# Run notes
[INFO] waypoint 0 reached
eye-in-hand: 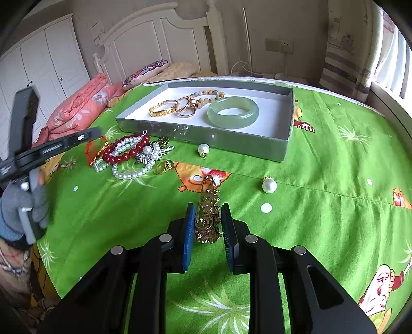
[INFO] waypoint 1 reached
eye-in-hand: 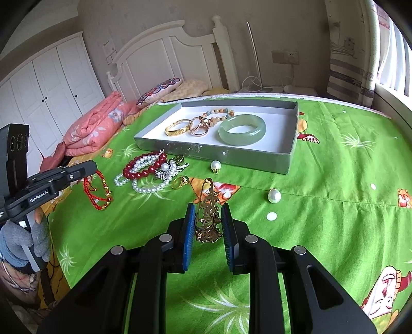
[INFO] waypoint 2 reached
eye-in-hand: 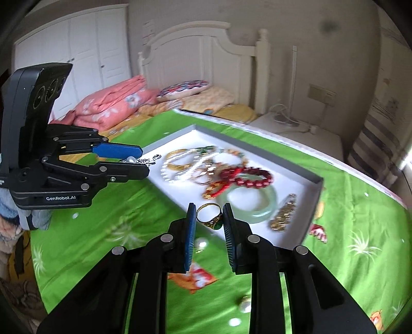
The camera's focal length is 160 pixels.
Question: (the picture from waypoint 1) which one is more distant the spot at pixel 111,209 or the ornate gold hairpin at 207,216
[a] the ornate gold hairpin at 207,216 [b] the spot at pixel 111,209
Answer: [b] the spot at pixel 111,209

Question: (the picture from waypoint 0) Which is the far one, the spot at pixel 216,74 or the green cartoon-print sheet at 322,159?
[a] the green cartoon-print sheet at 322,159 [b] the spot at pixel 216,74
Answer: [b] the spot at pixel 216,74

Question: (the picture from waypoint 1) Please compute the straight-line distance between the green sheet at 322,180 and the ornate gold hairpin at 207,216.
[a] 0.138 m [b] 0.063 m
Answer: [a] 0.138 m

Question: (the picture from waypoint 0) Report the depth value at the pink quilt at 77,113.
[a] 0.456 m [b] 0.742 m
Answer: [b] 0.742 m

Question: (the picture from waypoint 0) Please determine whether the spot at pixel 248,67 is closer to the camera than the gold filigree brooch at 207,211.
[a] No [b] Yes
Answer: [a] No

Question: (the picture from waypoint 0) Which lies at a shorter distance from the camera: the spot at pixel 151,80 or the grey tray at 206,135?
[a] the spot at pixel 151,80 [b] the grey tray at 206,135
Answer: [b] the grey tray at 206,135

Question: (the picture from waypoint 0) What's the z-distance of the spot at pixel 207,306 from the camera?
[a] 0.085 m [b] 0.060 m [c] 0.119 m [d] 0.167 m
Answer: [a] 0.085 m

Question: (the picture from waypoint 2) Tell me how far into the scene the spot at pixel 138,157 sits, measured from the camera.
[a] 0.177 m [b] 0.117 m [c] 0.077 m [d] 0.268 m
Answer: [a] 0.177 m

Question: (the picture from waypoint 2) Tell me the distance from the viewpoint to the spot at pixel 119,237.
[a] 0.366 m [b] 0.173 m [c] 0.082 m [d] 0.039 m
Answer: [b] 0.173 m

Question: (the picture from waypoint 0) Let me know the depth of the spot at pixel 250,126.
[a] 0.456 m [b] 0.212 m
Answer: [b] 0.212 m

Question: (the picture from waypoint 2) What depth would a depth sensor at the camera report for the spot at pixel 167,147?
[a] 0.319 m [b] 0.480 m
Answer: [a] 0.319 m

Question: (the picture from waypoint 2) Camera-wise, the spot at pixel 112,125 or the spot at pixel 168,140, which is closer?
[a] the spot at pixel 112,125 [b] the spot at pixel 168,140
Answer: [b] the spot at pixel 168,140

